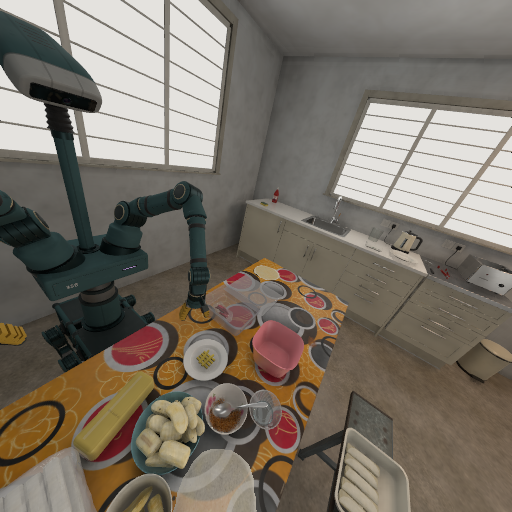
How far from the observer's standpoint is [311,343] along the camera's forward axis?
97.1cm

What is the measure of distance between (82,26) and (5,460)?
1.902 metres

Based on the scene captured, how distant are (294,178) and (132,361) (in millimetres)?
2727

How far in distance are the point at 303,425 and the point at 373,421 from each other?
0.574 meters

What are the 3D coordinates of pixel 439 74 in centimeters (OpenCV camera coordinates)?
(168.3, -166.5, 174.6)

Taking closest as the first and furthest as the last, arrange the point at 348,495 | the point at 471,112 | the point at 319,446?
1. the point at 348,495
2. the point at 319,446
3. the point at 471,112

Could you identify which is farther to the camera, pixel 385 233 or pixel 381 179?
pixel 385 233

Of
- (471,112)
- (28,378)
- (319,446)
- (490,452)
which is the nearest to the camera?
(319,446)

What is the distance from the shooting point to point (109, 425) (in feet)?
1.671

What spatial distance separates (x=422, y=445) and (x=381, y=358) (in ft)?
2.185

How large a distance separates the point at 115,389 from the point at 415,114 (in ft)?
9.951

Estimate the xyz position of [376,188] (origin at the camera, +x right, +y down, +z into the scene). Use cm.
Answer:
(141.6, -79.3, 223.6)

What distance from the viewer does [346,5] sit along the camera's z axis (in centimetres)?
143.3

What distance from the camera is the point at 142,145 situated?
1.540 m

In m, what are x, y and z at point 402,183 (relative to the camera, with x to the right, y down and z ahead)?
(1.613, -0.798, 2.095)

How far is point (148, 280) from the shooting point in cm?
214.1

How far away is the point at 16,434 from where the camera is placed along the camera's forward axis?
0.500 meters

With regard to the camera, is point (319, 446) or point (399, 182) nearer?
point (319, 446)

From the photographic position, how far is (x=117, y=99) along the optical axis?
4.279 feet

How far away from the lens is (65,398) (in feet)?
1.910

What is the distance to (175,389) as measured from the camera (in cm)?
66.7

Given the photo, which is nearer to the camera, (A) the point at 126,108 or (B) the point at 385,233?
(A) the point at 126,108

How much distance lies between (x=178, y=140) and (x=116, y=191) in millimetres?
719
